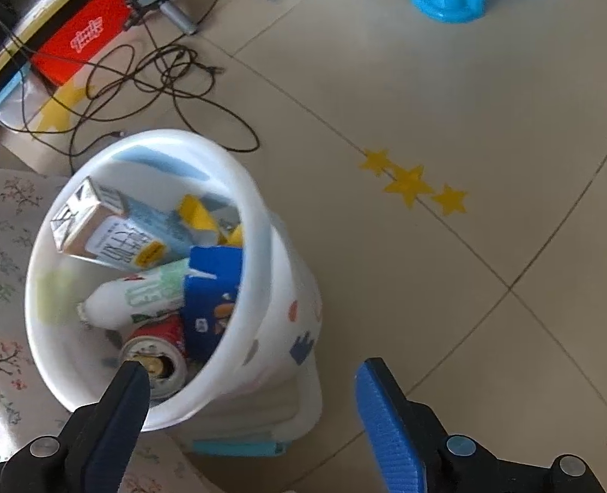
| which nearer point <549, 330> vs point <4, 337> | Point <4, 337>. |
| which farther the milk carton vs point <416, 83> | Point <416, 83>. |
| pixel of the white bottle | <139, 297> |
| red can in view | Yes. |
| can see the white trash bucket | Yes. |
